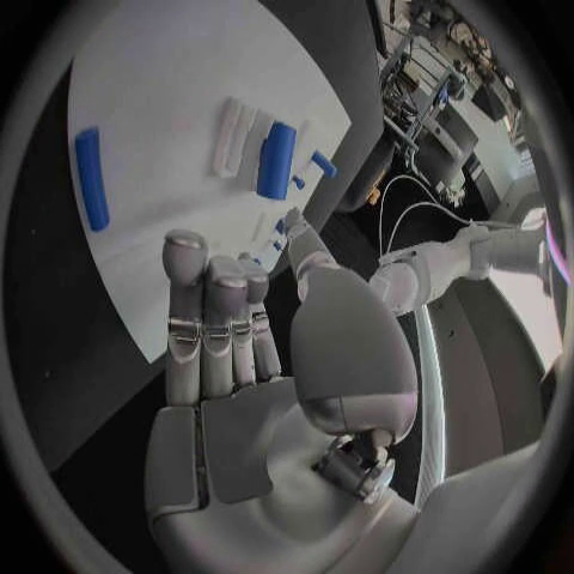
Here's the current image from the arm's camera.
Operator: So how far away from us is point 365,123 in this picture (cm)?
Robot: 29 centimeters.
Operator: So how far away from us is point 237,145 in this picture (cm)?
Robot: 12 centimeters.
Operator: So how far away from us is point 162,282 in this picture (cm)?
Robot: 16 centimeters.
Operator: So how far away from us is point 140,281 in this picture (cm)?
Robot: 13 centimeters.
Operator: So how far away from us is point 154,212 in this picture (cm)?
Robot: 10 centimeters.
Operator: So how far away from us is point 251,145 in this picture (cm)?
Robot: 14 centimeters.
